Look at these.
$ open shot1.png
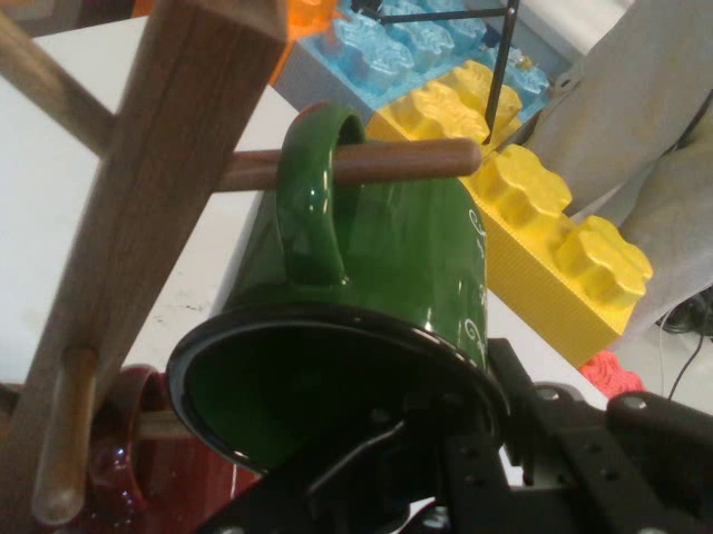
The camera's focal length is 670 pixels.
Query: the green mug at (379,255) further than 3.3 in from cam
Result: yep
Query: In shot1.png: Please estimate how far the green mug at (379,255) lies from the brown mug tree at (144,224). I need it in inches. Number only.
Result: 2.1
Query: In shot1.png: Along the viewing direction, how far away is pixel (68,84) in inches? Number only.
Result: 5.3
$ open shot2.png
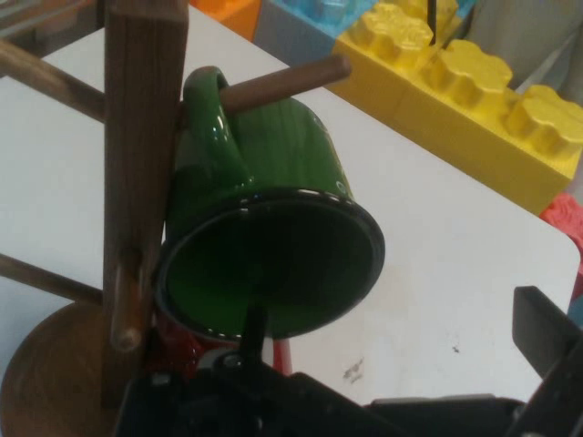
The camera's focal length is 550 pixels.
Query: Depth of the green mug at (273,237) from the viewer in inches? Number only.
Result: 9.7
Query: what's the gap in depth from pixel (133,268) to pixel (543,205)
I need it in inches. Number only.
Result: 25.8
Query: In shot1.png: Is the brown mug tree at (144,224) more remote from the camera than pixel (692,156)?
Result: nope
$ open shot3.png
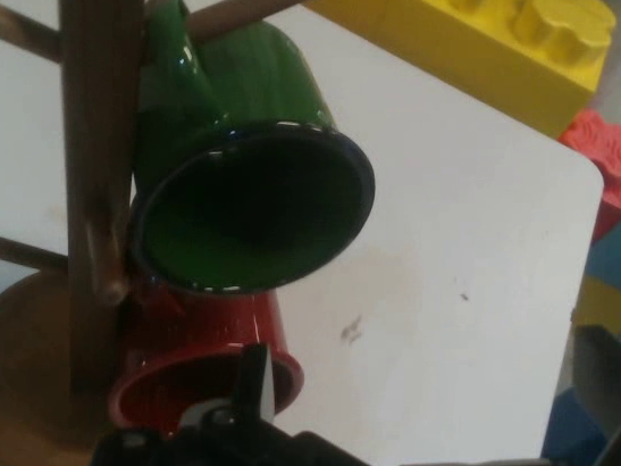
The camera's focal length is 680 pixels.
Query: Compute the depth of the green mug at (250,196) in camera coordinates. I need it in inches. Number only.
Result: 11.4
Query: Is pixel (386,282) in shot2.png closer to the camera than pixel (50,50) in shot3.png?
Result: nope
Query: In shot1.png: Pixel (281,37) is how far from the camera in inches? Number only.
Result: 4.7
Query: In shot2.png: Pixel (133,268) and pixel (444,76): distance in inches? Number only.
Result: 30.0
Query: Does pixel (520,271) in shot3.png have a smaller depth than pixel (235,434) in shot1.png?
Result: nope
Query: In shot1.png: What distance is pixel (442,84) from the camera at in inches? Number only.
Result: 38.8
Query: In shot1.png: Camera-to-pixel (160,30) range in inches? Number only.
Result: 4.6
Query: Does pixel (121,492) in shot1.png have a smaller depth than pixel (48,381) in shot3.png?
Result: yep
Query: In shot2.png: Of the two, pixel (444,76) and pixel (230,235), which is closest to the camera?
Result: pixel (230,235)
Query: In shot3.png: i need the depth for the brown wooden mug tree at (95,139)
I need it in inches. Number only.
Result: 9.0
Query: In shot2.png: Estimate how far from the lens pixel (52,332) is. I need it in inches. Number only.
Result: 14.6
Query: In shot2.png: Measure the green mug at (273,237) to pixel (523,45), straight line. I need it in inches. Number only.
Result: 32.4
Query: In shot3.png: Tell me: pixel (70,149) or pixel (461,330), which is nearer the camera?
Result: pixel (70,149)
